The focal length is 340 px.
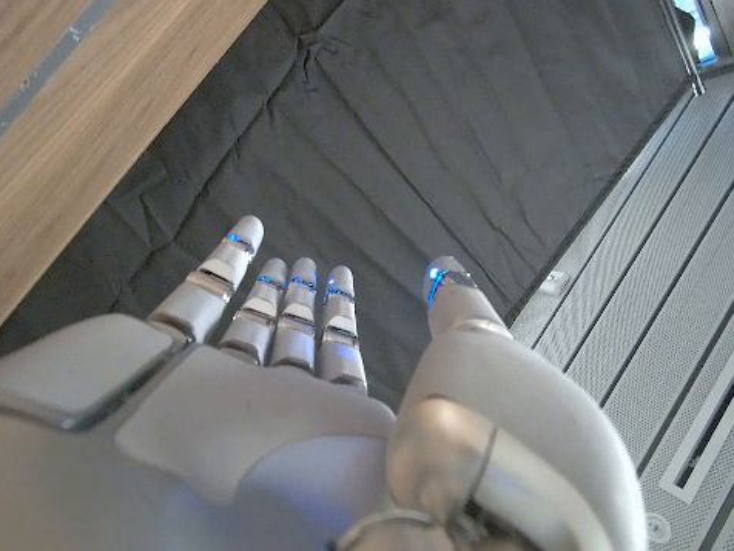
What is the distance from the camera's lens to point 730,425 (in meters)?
1.036

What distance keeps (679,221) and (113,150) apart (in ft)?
6.444

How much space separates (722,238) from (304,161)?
5.312 ft

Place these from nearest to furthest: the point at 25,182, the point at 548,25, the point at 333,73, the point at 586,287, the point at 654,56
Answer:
the point at 25,182
the point at 333,73
the point at 548,25
the point at 654,56
the point at 586,287

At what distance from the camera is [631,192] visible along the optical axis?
1750mm

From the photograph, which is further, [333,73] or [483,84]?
[483,84]

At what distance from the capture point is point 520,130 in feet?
2.750

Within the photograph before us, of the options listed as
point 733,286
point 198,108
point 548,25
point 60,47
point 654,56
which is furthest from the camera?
point 733,286

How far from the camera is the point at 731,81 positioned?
1.681 metres

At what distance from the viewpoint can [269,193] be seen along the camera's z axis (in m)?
0.625

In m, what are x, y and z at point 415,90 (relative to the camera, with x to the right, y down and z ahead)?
(0.099, -0.351, 0.716)

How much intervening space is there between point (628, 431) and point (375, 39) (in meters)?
1.389

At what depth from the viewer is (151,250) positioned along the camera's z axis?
55.5 cm

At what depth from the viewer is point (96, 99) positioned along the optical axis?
29.1cm

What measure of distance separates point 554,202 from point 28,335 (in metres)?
1.112

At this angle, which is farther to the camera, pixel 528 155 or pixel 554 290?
pixel 554 290

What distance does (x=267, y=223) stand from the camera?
63.3 centimetres

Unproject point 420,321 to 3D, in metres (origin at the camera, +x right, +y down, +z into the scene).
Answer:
(0.127, 0.104, 0.827)

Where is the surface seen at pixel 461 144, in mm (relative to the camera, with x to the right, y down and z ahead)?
(212, -272, 783)

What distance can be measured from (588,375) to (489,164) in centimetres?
106.0

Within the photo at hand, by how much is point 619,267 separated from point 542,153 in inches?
40.37

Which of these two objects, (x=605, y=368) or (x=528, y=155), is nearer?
(x=528, y=155)

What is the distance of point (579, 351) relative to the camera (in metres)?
1.504
